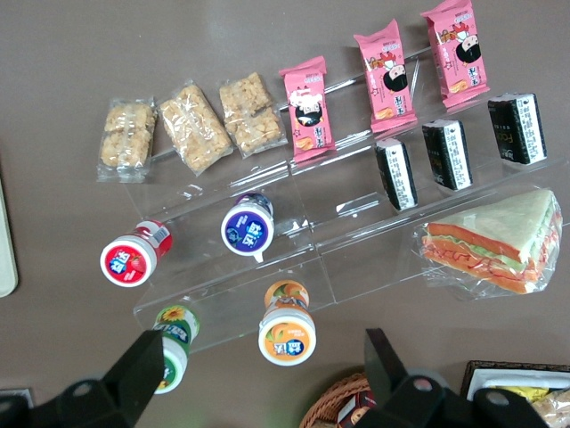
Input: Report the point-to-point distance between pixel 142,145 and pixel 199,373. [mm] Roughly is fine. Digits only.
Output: 399
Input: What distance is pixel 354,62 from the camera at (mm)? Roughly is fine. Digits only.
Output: 474
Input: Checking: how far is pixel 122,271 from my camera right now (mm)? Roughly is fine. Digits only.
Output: 367
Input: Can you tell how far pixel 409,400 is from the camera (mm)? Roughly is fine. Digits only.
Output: 89
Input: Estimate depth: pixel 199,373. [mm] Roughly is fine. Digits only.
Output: 602
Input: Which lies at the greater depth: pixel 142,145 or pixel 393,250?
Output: pixel 393,250
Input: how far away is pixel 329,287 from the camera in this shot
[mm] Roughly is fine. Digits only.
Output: 402
